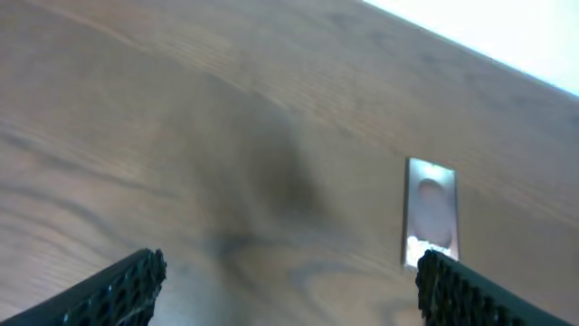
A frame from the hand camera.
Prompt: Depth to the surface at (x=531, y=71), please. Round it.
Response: around 25 inches

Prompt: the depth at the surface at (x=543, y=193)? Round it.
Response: around 19 inches

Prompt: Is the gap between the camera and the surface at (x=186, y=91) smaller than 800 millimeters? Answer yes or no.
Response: yes

